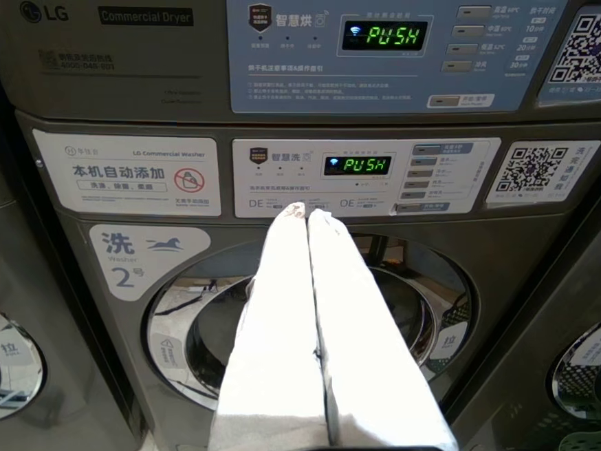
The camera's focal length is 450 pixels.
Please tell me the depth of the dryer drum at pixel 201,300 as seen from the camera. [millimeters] 649 mm
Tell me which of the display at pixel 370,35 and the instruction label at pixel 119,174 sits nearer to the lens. the display
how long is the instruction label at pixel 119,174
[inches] 7.2 in
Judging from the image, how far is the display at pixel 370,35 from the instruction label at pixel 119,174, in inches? 11.1 in
